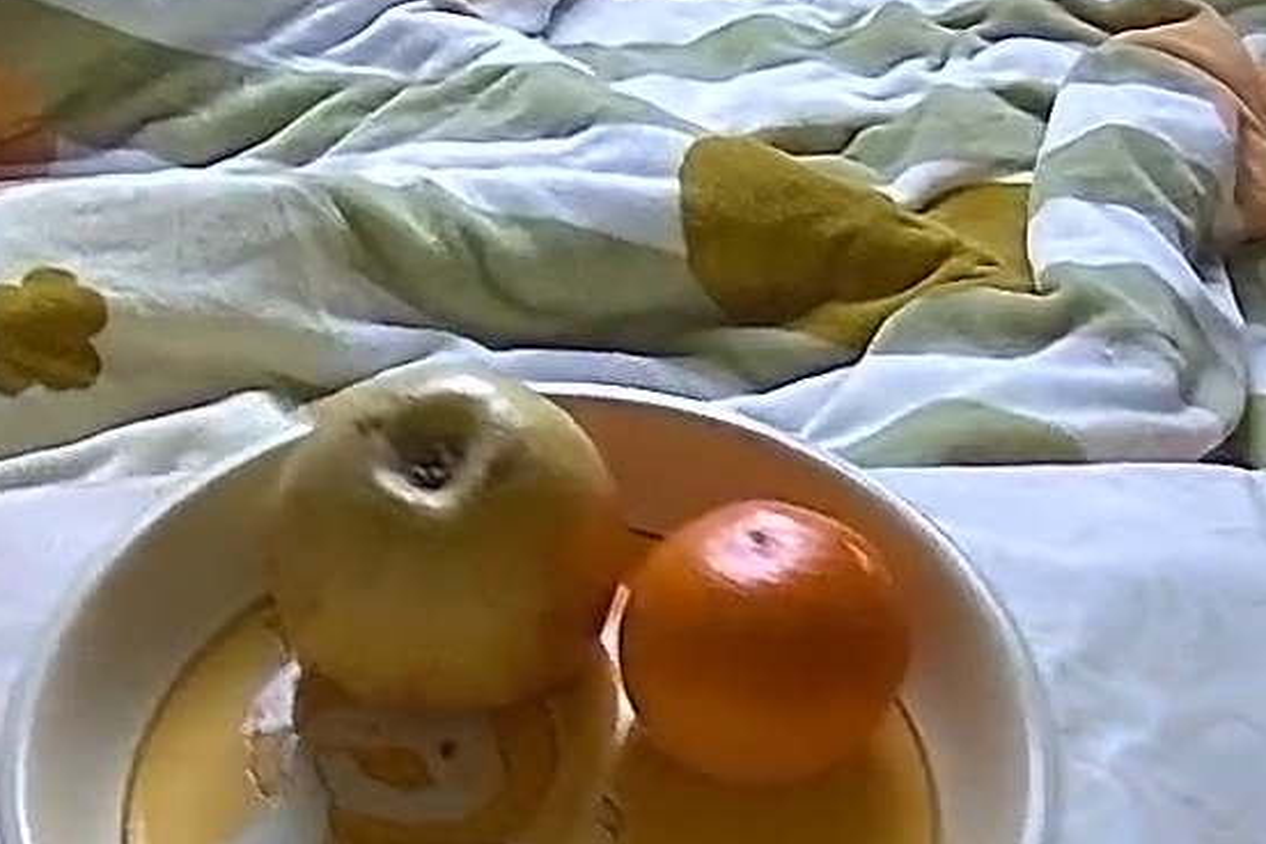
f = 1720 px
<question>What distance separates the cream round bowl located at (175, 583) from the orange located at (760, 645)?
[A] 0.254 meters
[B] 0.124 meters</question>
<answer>[B]</answer>
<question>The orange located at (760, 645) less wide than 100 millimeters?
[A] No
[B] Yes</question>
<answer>[B]</answer>
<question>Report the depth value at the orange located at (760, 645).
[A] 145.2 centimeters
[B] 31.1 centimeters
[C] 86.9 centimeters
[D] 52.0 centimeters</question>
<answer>[B]</answer>
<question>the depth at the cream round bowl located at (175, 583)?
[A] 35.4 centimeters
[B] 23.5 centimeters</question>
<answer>[A]</answer>
